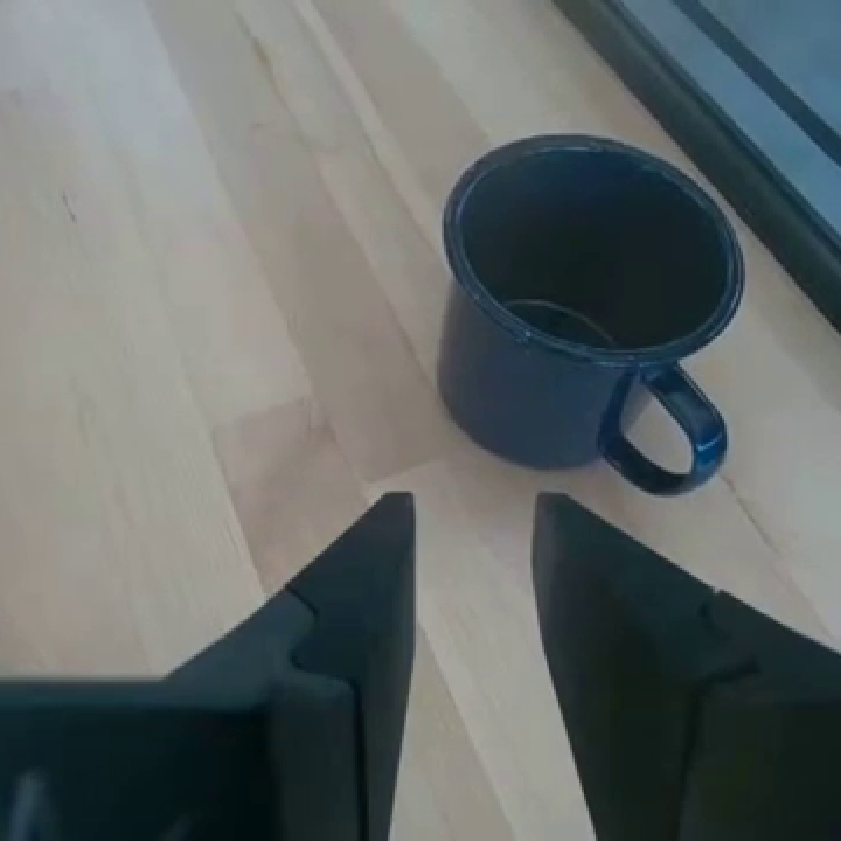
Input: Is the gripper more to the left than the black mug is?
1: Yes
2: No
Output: 1
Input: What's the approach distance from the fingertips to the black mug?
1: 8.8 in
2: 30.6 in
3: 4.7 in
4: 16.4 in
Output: 1
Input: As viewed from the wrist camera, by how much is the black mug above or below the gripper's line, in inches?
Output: up by 0.3 in
